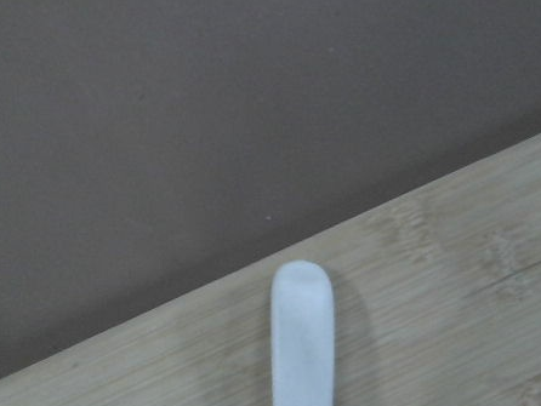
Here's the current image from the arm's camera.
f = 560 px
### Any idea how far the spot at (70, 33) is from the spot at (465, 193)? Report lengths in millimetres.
130 millimetres

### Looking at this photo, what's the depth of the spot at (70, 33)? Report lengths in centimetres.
17.8 centimetres

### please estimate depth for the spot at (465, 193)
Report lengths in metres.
0.167 metres

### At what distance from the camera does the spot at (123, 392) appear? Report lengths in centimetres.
15.9 centimetres

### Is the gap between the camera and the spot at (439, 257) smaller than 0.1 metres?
nope

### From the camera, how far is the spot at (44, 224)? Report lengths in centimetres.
17.5 centimetres

